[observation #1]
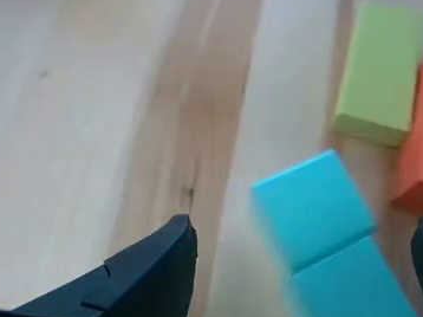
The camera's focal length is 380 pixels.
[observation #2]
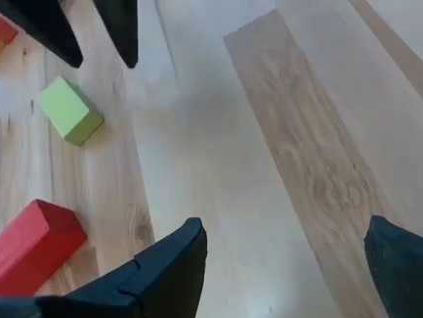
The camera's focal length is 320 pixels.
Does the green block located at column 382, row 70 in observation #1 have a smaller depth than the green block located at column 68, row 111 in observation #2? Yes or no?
Yes.

